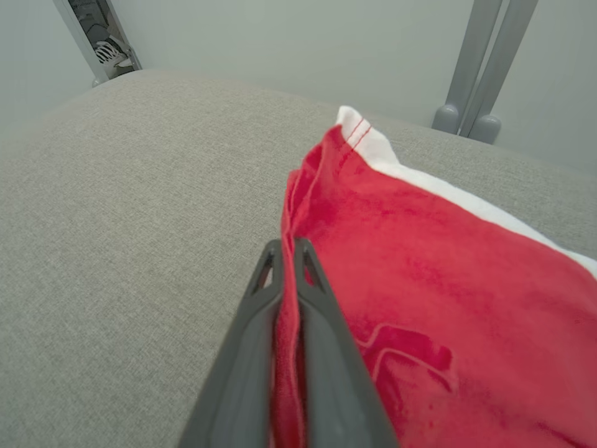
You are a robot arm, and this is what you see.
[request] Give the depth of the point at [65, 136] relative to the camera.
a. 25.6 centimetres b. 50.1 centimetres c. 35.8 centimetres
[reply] c.
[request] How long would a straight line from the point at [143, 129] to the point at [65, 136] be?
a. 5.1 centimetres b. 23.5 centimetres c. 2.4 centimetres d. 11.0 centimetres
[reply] d.
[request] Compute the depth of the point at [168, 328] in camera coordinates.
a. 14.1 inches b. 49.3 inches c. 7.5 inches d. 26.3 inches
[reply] c.
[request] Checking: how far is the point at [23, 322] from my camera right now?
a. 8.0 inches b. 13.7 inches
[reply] a.
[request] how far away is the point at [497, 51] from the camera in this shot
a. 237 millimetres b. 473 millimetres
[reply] b.
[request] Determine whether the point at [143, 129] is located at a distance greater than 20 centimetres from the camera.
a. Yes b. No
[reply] a.
